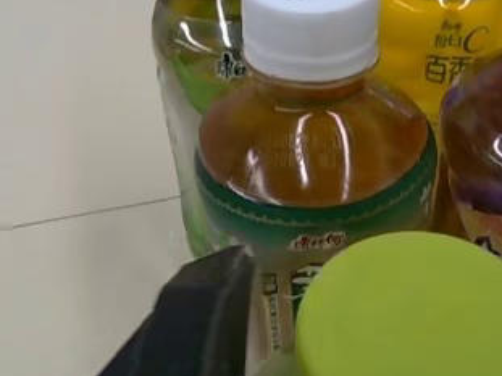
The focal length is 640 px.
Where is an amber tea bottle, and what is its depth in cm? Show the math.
Location: (317, 157)
Opposite edges: (198, 183), (411, 103)
Span in the image = sqrt((411 - 198)^2 + (183 - 103)^2) = 228 px
Actual span ≈ 5.5 cm
Depth = focal length * actual span / span in the image = 640 * 5.5 / 228 = 15.4 cm
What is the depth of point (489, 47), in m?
0.208
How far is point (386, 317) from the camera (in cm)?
7.6
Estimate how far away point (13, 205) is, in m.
0.303
